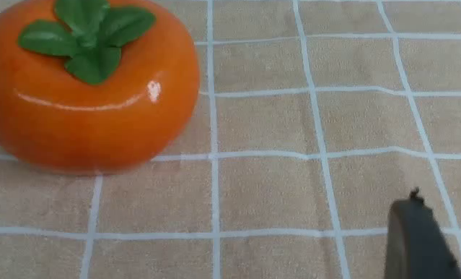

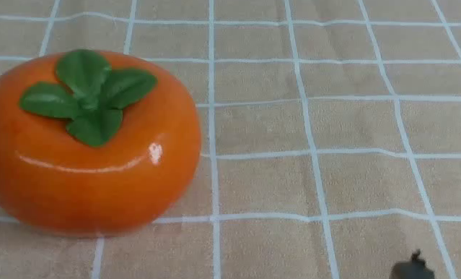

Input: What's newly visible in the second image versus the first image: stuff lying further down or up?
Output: up
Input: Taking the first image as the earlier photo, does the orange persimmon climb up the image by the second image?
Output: no
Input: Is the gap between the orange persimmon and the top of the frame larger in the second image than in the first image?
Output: yes
